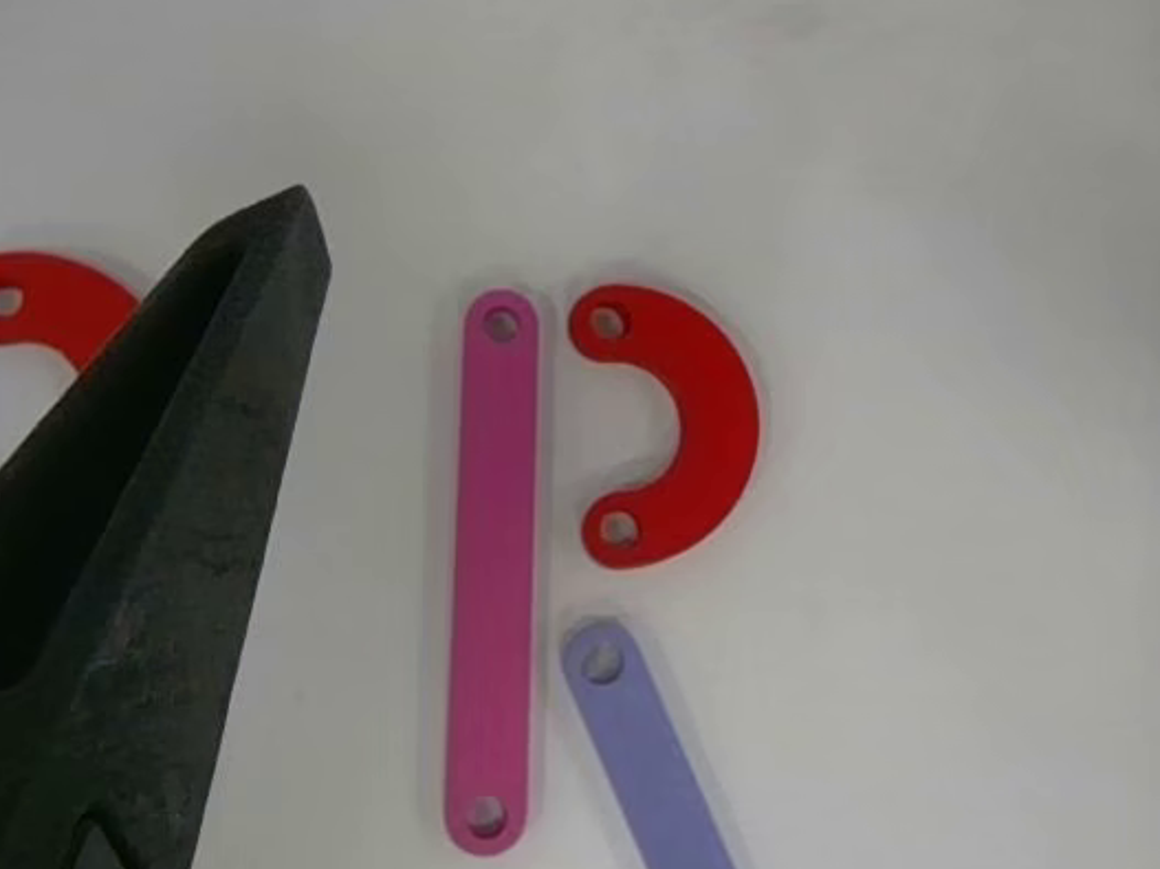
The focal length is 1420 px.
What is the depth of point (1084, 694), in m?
0.36
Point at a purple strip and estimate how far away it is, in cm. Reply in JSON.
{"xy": [643, 757], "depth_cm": 32.7}
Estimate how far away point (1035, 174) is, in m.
0.39
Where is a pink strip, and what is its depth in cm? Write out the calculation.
Pixel: (496, 515)
Edges: (484, 855), (507, 292)
Apparent span = √((507 − 484)² + (855 − 292)²) = 563 px
Physical span ≈ 12.9 cm
Distance from the camera = focal length × physical span ÷ apparent span = 1420 × 12.9 ÷ 563 = 32.5 cm
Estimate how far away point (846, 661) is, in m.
0.35
